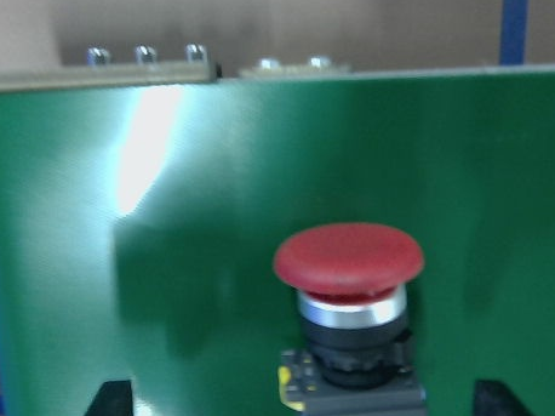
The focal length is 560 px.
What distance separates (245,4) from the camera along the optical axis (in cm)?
21.8

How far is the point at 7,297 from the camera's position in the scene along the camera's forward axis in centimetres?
17.2

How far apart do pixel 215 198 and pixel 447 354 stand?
8.8 centimetres

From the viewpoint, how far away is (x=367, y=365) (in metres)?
0.166

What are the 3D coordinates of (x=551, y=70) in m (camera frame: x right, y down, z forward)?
(0.077, -0.038, 0.158)

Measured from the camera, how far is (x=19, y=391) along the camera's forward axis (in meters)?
0.180

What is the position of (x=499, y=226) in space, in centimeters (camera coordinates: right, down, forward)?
(6.6, 0.5, 17.0)

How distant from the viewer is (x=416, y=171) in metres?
0.165

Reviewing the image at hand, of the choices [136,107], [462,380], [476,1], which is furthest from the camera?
[476,1]

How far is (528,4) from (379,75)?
4.00 inches

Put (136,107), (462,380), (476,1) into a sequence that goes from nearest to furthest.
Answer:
(136,107)
(462,380)
(476,1)

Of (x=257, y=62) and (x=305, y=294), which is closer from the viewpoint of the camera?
(x=305, y=294)

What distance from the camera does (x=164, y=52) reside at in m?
0.221

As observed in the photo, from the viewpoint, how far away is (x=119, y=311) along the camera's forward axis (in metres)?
0.174

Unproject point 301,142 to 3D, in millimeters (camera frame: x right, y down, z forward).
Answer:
(7, -19, 162)

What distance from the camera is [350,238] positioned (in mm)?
166

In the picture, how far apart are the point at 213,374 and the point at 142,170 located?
6.8 cm

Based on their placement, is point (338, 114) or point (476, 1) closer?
point (338, 114)

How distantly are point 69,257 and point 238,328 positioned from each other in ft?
0.183

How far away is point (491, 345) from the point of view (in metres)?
0.178

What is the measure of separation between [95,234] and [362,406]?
94mm

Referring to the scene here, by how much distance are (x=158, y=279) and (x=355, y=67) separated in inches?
4.56
